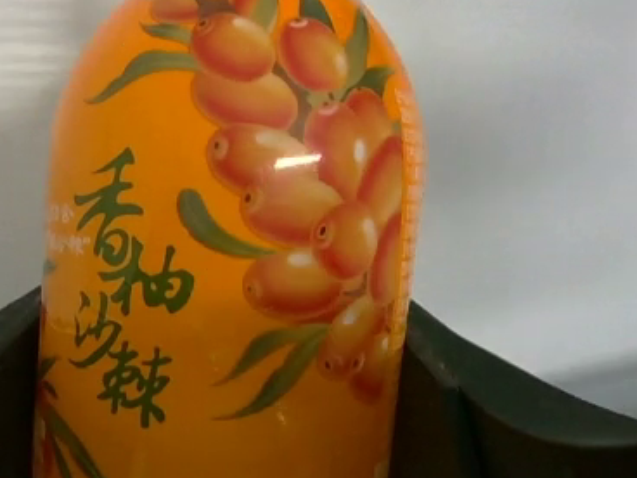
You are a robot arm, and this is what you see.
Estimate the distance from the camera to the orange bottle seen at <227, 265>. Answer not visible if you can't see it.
Roughly 0.093 m.
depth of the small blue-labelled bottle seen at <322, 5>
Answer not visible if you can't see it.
not visible
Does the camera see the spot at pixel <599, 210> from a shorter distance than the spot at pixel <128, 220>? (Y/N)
N
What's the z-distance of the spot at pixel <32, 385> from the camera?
It's 0.116 m away.
